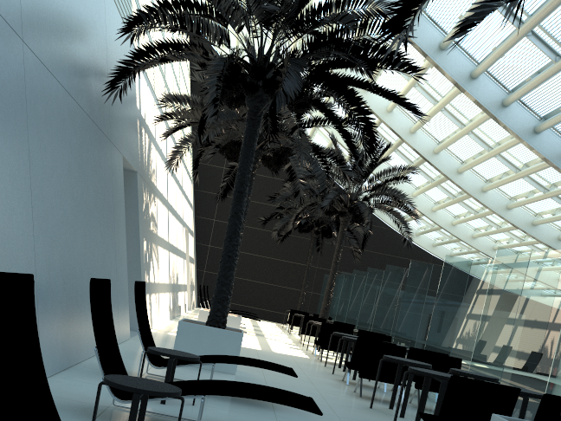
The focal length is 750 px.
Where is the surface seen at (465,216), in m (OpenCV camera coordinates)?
(6.86, 0.30, 29.11)

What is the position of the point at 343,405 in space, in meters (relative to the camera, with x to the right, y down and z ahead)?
(0.88, 2.64, 10.11)

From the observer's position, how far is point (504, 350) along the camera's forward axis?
1140cm

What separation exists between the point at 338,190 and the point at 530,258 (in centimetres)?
1291

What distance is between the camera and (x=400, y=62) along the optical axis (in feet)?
39.4

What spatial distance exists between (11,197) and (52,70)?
244 centimetres

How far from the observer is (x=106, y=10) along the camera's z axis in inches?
508

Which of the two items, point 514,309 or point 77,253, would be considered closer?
point 77,253

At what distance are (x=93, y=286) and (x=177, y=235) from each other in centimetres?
1951

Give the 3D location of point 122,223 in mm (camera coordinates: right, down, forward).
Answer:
(-2770, 227, 13387)

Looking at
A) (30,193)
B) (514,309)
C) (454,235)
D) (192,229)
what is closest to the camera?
(30,193)

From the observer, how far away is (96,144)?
11291mm

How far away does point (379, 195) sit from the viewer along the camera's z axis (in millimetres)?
26257

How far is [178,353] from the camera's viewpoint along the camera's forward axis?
767 cm

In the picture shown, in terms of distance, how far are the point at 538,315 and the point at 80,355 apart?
20.6 feet

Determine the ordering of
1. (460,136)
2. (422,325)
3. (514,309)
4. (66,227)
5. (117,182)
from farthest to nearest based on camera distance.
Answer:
1. (460,136)
2. (422,325)
3. (117,182)
4. (514,309)
5. (66,227)

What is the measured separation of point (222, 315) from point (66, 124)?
12.9 ft

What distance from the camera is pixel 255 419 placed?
7.57 m

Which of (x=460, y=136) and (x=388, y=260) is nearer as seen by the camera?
(x=460, y=136)

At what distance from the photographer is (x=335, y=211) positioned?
26.0 meters

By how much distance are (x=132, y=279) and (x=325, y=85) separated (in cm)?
606

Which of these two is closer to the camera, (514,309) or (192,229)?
(514,309)

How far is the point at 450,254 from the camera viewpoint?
120 ft
